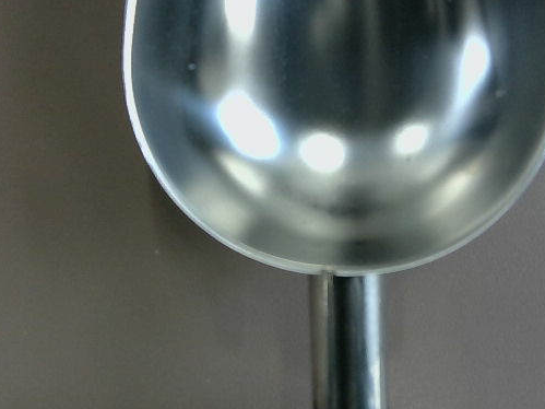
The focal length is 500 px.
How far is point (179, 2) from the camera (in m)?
0.13
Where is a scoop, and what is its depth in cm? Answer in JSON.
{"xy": [347, 69], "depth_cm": 13.5}
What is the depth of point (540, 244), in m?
0.16
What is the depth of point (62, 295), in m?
0.17
